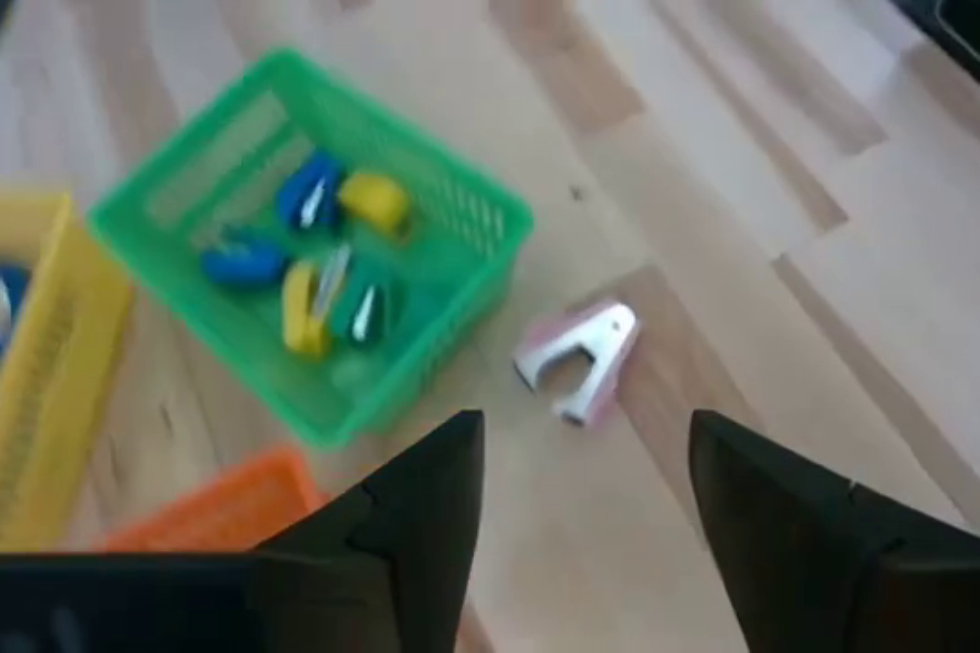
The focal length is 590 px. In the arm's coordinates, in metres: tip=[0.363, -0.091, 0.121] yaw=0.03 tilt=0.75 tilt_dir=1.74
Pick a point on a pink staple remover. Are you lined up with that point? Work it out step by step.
Pink staple remover: pixel (596, 332)
Going straight down, the gripper lands at: (610, 508)
Offset right in the image ≈ -0.001 m
Offset up in the image ≈ 0.068 m
Image right, in the arm's axes = (cos(yaw), sin(yaw)) = (cos(0.03), sin(0.03)) = (1.000, 0.030)
Image up, in the arm's axes = (-sin(yaw), cos(yaw)) = (-0.030, 1.000)
Move = offset right × image right + offset up × image up = -0.001 × (1.000, 0.030) + 0.068 × (-0.030, 1.000) = (-0.003, 0.068) m
New position = tip + move = (0.363, -0.091) + (-0.003, 0.068) = (0.360, -0.023) m
Distance to move = √((-0.003)² + 0.068²) = 0.068 m
Lined up (within 0.02 m)? 0.068 ≥ 0.02, so no
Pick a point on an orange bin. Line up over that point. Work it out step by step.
Orange bin: pixel (262, 497)
Going straight down, the gripper lands at: (610, 508)
Offset right in the image ≈ -0.118 m
Offset up in the image ≈ 0.001 m
Image right, in the arm's axes = (cos(yaw), sin(yaw)) = (cos(0.03), sin(0.03)) = (1.000, 0.030)
Image up, in the arm's axes = (-sin(yaw), cos(yaw)) = (-0.030, 1.000)
Move = offset right × image right + offset up × image up = -0.118 × (1.000, 0.030) + 0.001 × (-0.030, 1.000) = (-0.118, -0.003) m
New position = tip + move = (0.363, -0.091) + (-0.118, -0.003) = (0.245, -0.094) m
Distance to move = √((-0.118)² + (-0.003)²) = 0.118 m
Lined up before moving (within 0.02 m)? 0.118 ≥ 0.02, so no
